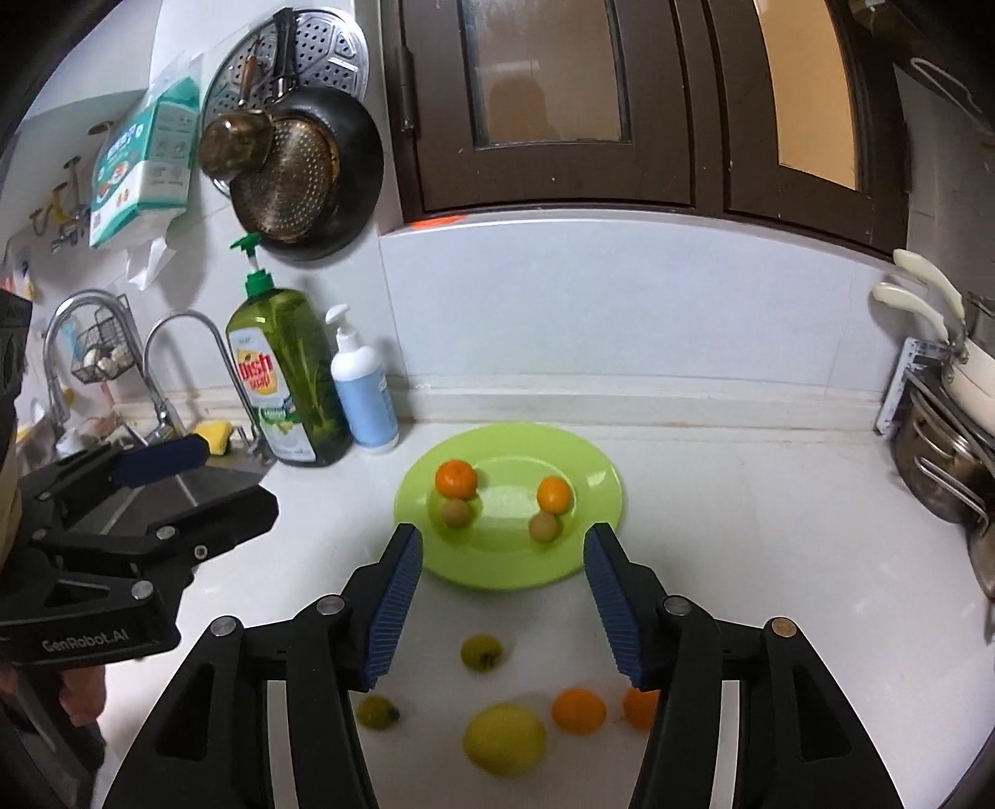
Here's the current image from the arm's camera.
Operator: Comparing the orange located at x=578, y=709 with the round lime-green plastic plate located at x=492, y=554, is it an error to call the orange located at x=578, y=709 the smaller one?
Robot: no
Operator: If I'm setting the orange located at x=578, y=709 down, will it need less room than the round lime-green plastic plate located at x=492, y=554?
Robot: yes
